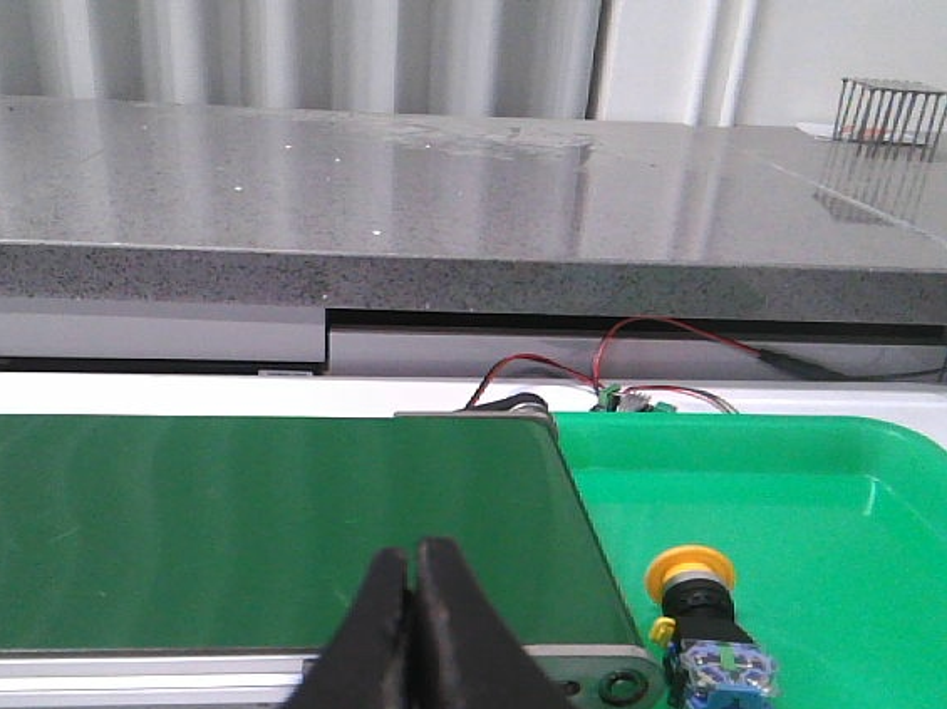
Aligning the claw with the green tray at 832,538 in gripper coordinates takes 21.5 cm to the right and 15.6 cm down.
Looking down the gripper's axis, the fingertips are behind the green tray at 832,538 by 28.0 cm.
